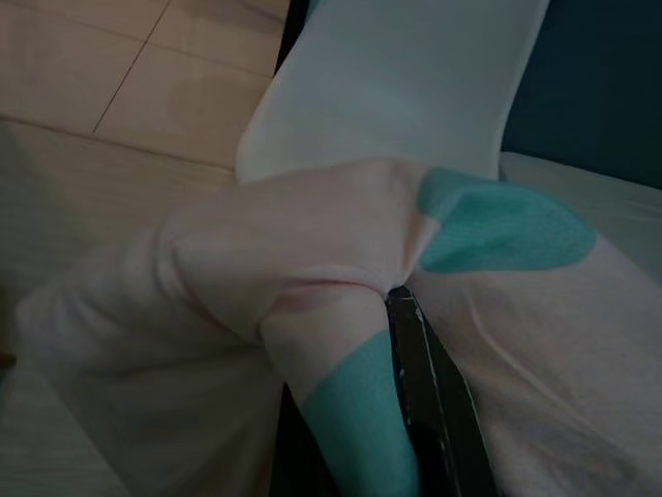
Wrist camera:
[request] From where this photo was taken, how far away is the surface at [359, 307]?
[reply] about 7.3cm
[request] Depth reading at the surface at [272, 291]?
[reply] about 8.0cm
[request] Tell me how far into the scene the surface at [226, 310] sits, measured from the camera.
[reply] about 9.0cm
[request] For this image, is the camera closer to the surface at [532, 147] or not, when compared with the surface at [281, 89]?
[reply] no
